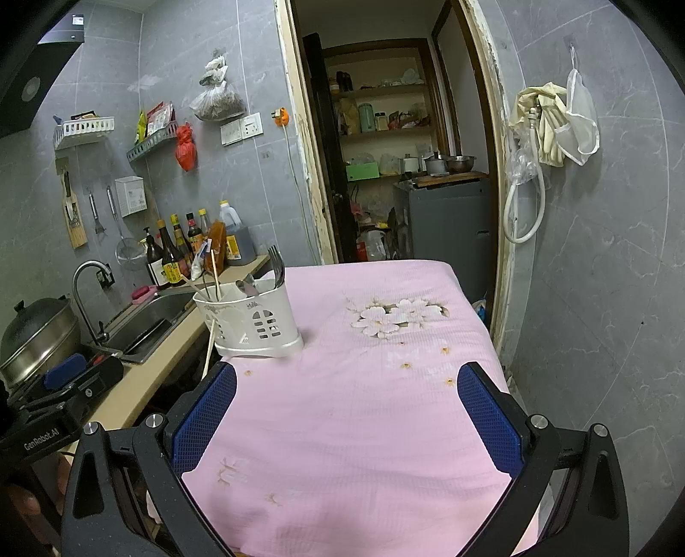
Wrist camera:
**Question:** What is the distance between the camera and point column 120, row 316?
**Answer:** ~724 mm

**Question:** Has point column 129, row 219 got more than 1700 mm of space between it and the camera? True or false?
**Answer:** False

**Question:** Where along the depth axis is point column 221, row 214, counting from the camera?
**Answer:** ~874 mm

